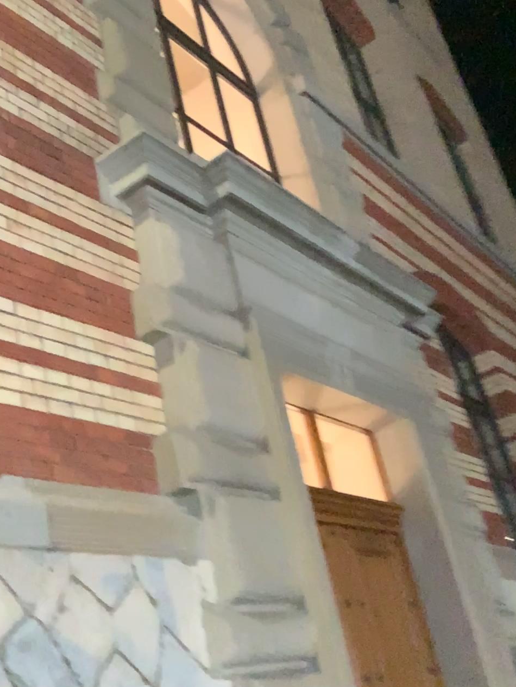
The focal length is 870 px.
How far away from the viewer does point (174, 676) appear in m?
3.33

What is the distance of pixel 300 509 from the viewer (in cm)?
435

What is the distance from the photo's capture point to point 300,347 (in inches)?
193

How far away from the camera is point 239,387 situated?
4.43m

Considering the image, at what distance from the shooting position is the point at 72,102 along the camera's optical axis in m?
4.67

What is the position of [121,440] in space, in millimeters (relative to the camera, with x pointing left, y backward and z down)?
(589, -3824, 416)

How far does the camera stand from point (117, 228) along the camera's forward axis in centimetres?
445

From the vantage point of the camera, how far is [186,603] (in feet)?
11.6

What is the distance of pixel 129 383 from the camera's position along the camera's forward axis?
4017mm

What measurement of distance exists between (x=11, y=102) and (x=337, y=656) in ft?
10.1

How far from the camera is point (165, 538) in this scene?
3.64 meters

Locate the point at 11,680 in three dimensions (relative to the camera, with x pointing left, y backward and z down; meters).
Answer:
(0.75, -2.77, 1.02)

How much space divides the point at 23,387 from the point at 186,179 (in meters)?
1.74

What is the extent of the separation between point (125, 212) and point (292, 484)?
1652 mm

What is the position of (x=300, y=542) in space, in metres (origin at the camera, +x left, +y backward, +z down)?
(-0.21, -4.23, 0.95)
